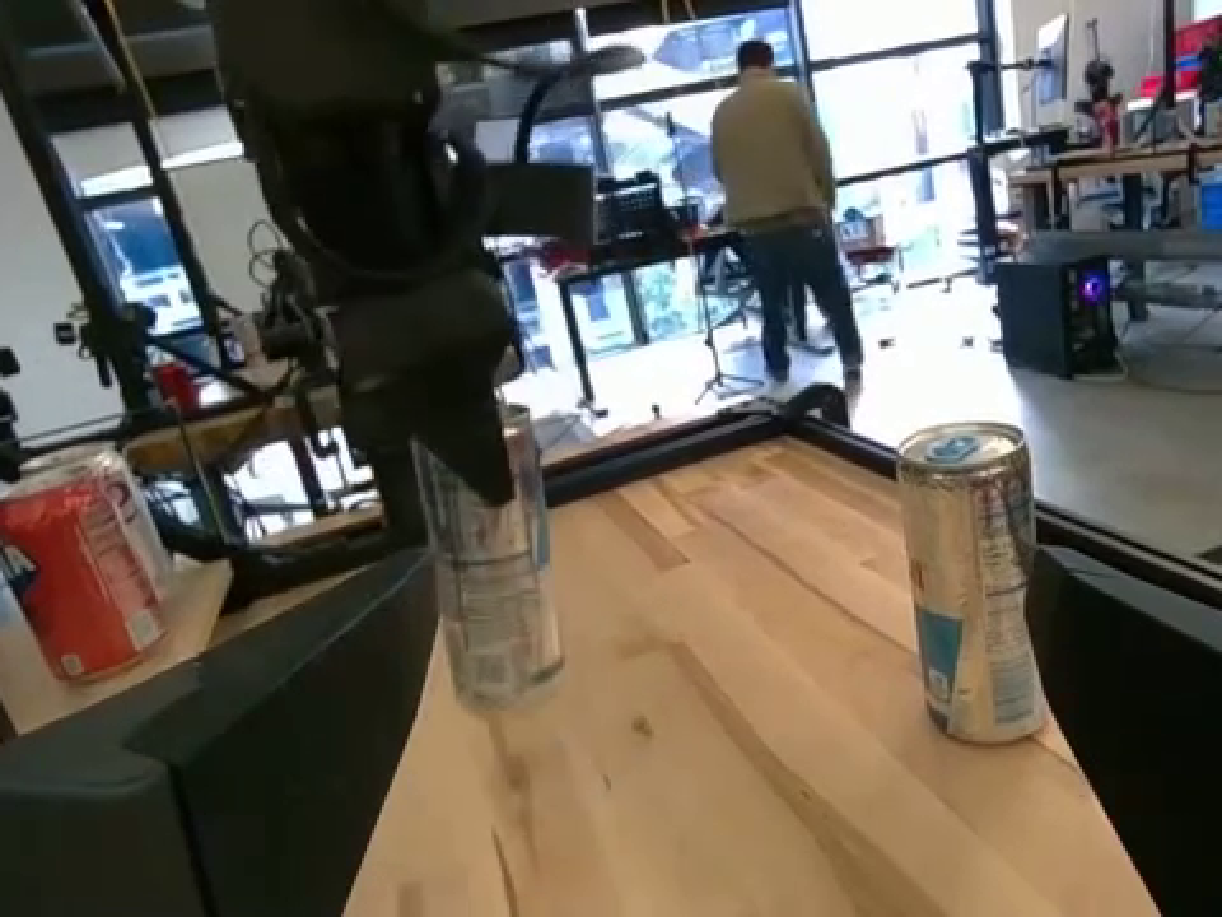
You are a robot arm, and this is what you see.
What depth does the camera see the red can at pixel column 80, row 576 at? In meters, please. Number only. 0.485
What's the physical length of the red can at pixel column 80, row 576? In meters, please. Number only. 0.125
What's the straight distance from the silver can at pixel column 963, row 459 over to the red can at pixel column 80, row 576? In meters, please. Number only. 0.497
